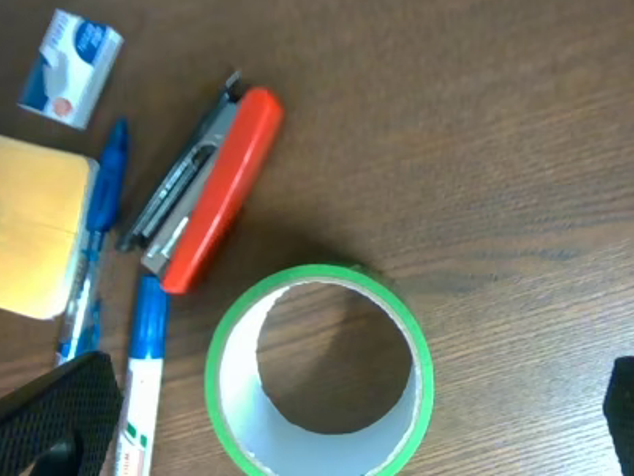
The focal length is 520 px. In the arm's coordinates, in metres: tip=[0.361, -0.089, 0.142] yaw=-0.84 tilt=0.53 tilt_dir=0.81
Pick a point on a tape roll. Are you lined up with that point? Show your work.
Tape roll: at (271, 446)
Where the gripper would land: (377, 308)
Error right in the image: about -0.044 m
Error up in the image: about -0.060 m
Image right, in the arm's axes = (cos(yaw), sin(yaw)) = (cos(-0.84), sin(-0.84)) = (0.667, -0.745)
Image up, in the arm's axes = (-sin(yaw), cos(yaw)) = (0.745, 0.667)
Move = error right * image right + error up * image up = -0.044 * (0.667, -0.745) + (-0.060) * (0.745, 0.667) = (-0.074, -0.007) m
Target = tip + move = (0.361, -0.089) + (-0.074, -0.007) = (0.287, -0.096) m
Distance to move = sqrt((-0.074)^2 + (-0.007)^2) = 0.074 m
Lined up (within 0.02 m)? 0.074 >= 0.02, so no
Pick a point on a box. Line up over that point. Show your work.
Box: at (81, 43)
Where the gripper would land: (377, 308)
Error right in the image: about -0.147 m
Error up in the image: about 0.121 m
Image right, in the arm's axes = (cos(yaw), sin(yaw)) = (cos(-0.84), sin(-0.84)) = (0.667, -0.745)
Image up, in the arm's axes = (-sin(yaw), cos(yaw)) = (0.745, 0.667)
Move = error right * image right + error up * image up = -0.147 * (0.667, -0.745) + 0.121 * (0.745, 0.667) = (-0.008, 0.190) m
Target = tip + move = (0.361, -0.089) + (-0.008, 0.190) = (0.353, 0.101) m
Distance to move = sqrt((-0.008)^2 + 0.190^2) = 0.190 m
Lined up to begin with (within 0.02 m)? 0.190 >= 0.02, so no
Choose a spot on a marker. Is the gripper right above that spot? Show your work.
Marker: at (138, 419)
Where the gripper would land: (377, 308)
Error right in the image: about -0.110 m
Error up in the image: about -0.057 m
Image right, in the arm's axes = (cos(yaw), sin(yaw)) = (cos(-0.84), sin(-0.84)) = (0.667, -0.745)
Image up, in the arm's axes = (-sin(yaw), cos(yaw)) = (0.745, 0.667)
Move = error right * image right + error up * image up = -0.110 * (0.667, -0.745) + (-0.057) * (0.745, 0.667) = (-0.116, 0.044) m
Target = tip + move = (0.361, -0.089) + (-0.116, 0.044) = (0.245, -0.045) m
Distance to move = sqrt((-0.116)^2 + 0.044^2) = 0.124 m
Lined up (within 0.02 m)? 0.124 >= 0.02, so no
